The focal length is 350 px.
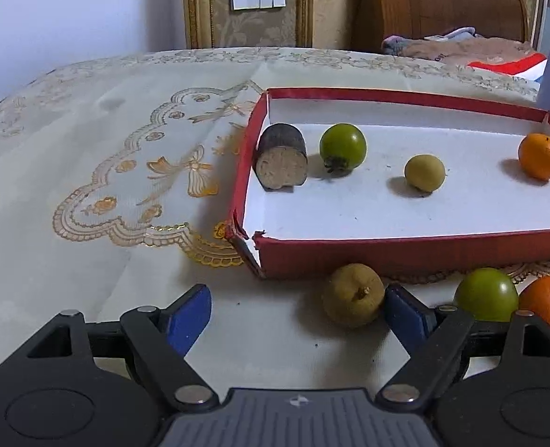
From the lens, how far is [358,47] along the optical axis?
1137 millimetres

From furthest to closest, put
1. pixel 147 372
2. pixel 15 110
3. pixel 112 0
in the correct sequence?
pixel 112 0, pixel 15 110, pixel 147 372

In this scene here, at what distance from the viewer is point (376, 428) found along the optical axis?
0.169ft

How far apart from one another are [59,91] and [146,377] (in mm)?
557

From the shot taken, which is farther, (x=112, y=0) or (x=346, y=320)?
(x=112, y=0)

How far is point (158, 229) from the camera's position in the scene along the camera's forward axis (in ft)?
0.67

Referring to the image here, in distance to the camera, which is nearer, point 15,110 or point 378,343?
point 378,343

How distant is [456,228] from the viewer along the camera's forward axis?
0.20 meters

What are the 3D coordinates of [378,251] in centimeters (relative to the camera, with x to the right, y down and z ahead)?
(4.7, 1.3, 15.4)

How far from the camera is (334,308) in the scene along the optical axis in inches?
5.78

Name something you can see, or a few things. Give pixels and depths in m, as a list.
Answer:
- green fruit (343,149): 0.236 m
- red tray (443,253): 0.158 m
- brown fruit (354,295): 0.143 m
- small yellow fruit (425,173): 0.221 m

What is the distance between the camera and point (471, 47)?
42.65 inches

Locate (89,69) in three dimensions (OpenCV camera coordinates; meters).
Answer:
(-0.356, -0.284, 0.556)

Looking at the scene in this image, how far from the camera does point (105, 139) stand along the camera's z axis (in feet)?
1.01

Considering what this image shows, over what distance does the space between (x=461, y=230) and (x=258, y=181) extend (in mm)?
135

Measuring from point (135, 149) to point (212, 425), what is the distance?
0.28 m

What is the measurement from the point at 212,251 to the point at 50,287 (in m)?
0.10

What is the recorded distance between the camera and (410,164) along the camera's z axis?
227mm
